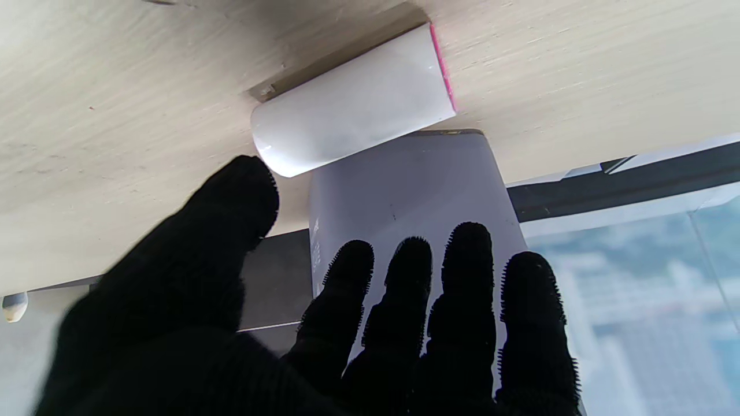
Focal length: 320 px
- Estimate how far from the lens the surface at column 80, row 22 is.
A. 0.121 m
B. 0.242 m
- A
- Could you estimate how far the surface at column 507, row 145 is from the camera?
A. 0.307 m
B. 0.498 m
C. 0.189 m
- A
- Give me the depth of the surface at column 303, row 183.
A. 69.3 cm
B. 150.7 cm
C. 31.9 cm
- C
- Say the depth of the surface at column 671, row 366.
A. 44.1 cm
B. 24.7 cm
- A
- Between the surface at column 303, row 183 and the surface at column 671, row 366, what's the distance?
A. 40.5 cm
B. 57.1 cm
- B
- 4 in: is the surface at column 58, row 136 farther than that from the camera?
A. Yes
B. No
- A
